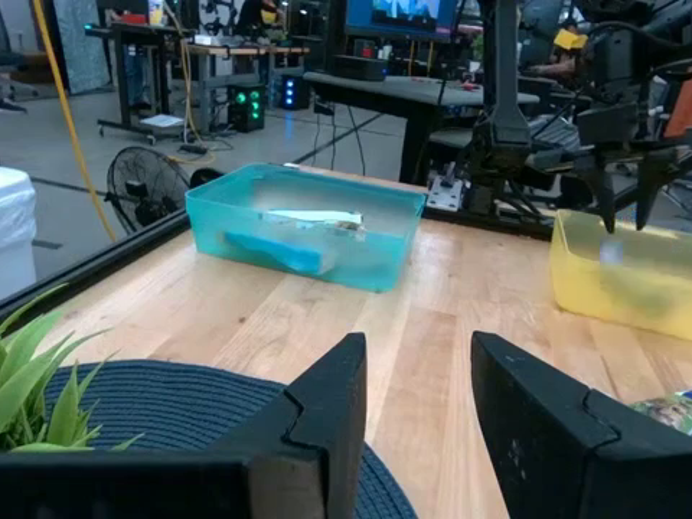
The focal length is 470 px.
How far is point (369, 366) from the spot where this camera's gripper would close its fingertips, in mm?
291

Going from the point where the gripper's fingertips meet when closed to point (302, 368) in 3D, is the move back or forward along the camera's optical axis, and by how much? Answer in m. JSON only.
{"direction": "forward", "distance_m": 0.273}

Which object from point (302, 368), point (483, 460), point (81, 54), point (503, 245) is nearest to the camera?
point (483, 460)

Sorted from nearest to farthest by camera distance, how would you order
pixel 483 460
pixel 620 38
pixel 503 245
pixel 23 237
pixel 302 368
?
pixel 483 460, pixel 302 368, pixel 620 38, pixel 503 245, pixel 23 237

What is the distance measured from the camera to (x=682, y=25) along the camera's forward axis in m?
0.39

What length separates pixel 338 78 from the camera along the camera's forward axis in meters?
1.21

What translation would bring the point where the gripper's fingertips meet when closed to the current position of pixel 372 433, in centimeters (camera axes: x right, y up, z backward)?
(0.2, -10.2, -21.6)

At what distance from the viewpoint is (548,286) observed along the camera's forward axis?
55.7cm

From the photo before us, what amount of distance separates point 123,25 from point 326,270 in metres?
3.84

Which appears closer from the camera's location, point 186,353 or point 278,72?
point 186,353

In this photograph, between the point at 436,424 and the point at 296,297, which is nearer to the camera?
the point at 436,424

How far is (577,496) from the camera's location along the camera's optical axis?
0.06m

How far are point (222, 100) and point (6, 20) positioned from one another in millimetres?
2074

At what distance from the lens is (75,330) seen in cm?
40.0

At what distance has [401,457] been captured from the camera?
0.31 meters

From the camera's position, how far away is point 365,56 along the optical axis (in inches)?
47.59

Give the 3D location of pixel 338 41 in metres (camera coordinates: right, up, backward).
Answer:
(-0.019, 0.543, -1.166)

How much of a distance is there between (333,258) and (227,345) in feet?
0.51

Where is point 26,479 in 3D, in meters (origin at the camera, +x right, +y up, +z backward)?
(-0.024, -0.017, -0.036)

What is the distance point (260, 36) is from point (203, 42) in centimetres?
72.8

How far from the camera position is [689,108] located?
3.27 meters

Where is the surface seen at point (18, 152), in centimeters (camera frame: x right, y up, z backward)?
(-226.6, 74.3, -334.4)

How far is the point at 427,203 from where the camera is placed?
740 mm

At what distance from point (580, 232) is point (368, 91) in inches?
26.98

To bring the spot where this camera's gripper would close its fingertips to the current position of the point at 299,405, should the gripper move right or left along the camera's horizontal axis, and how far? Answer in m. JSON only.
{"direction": "left", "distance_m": 0.023}

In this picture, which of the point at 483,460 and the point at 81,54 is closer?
the point at 483,460

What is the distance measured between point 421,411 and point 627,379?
204mm
